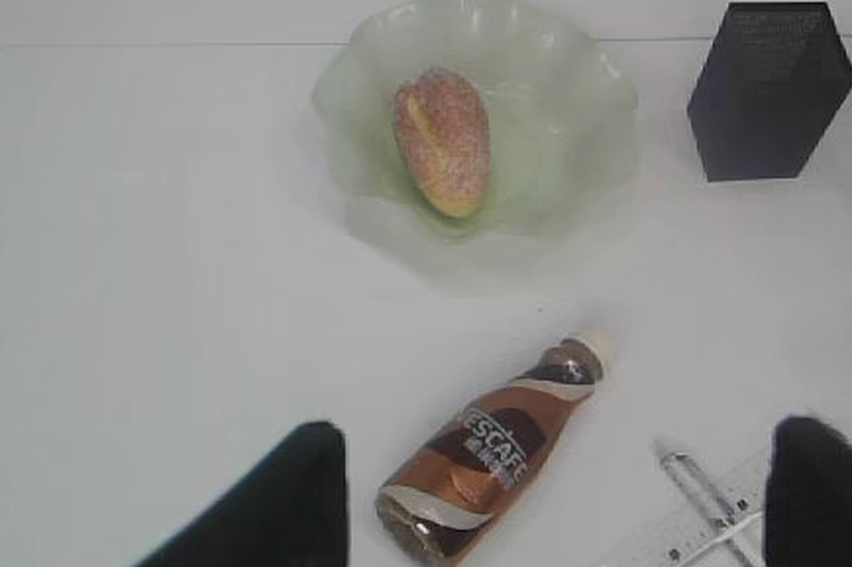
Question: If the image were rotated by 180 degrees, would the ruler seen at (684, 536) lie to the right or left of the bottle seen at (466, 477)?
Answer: left

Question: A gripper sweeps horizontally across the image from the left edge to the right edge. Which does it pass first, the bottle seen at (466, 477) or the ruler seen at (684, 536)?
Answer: the bottle

